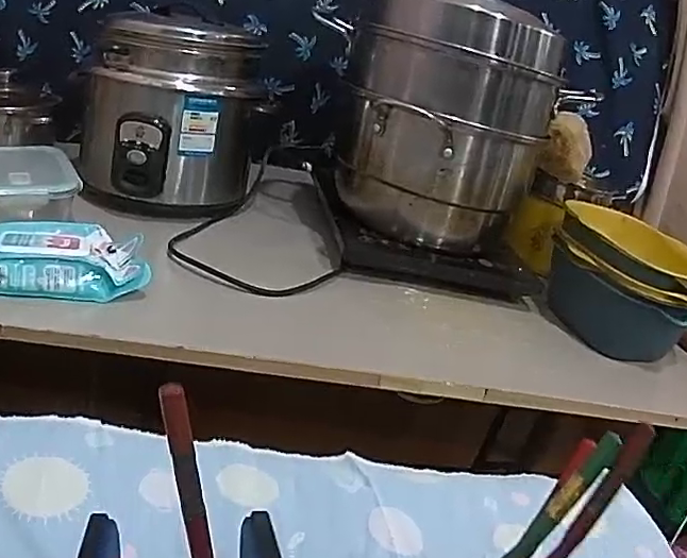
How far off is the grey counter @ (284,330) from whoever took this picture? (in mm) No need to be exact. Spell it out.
Six hundred forty-nine millimetres
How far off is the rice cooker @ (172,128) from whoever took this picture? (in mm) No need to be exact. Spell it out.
Seven hundred eighty-eight millimetres
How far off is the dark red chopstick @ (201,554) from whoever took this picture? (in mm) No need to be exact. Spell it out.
One hundred ninety millimetres
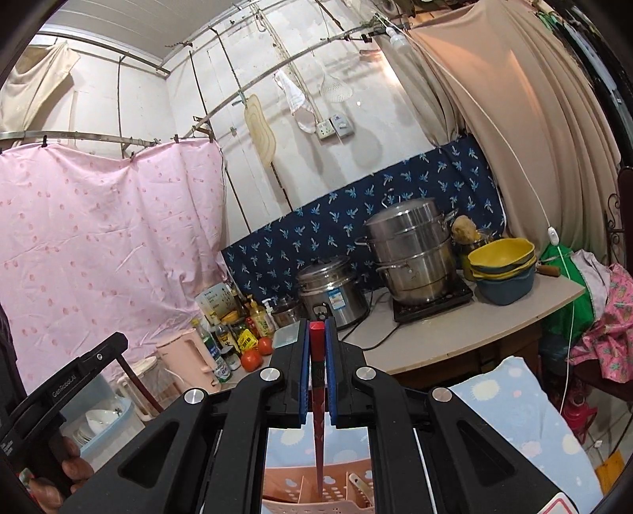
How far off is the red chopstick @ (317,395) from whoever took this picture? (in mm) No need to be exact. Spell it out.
One hundred nine millimetres
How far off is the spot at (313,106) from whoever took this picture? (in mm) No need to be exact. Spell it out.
One thousand one hundred fifteen millimetres
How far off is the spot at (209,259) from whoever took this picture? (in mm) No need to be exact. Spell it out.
One thousand two hundred seventeen millimetres
